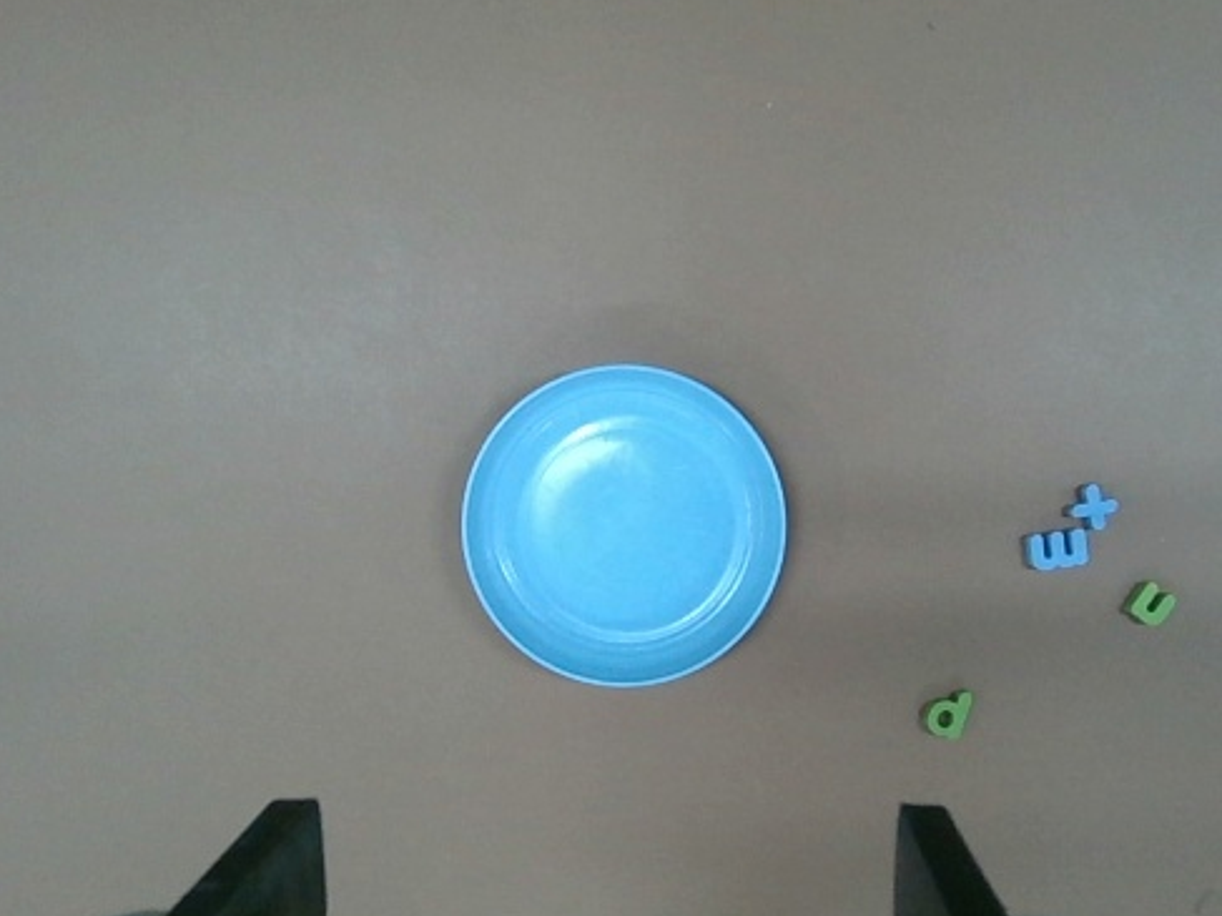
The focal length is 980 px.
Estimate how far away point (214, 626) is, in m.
0.625
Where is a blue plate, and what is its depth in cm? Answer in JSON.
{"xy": [626, 500], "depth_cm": 61.7}
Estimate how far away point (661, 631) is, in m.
0.622
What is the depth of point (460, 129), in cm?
60.2
